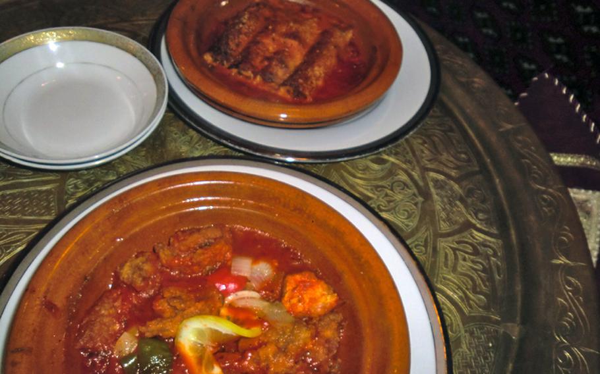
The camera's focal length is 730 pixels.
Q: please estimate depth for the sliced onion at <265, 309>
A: 470 mm.
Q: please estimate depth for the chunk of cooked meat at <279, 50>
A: 591 mm.
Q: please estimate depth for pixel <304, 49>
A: 602 mm.
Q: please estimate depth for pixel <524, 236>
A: 516 mm.
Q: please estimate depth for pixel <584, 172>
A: 720 mm.
